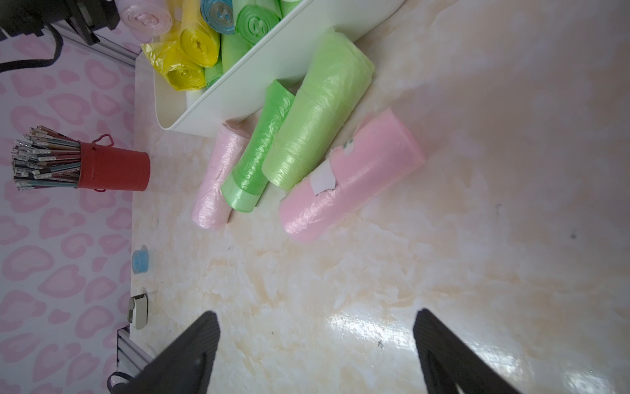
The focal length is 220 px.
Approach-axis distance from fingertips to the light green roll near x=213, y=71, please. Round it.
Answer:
27 cm
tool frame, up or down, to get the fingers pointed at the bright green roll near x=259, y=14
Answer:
Up
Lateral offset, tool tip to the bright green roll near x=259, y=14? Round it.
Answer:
Left by 5 cm
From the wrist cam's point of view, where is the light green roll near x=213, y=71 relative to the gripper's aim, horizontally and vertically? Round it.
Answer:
Left by 13 cm / up by 10 cm
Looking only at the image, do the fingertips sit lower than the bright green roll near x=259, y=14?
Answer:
Yes
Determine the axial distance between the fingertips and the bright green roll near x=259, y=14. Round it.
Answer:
19 cm
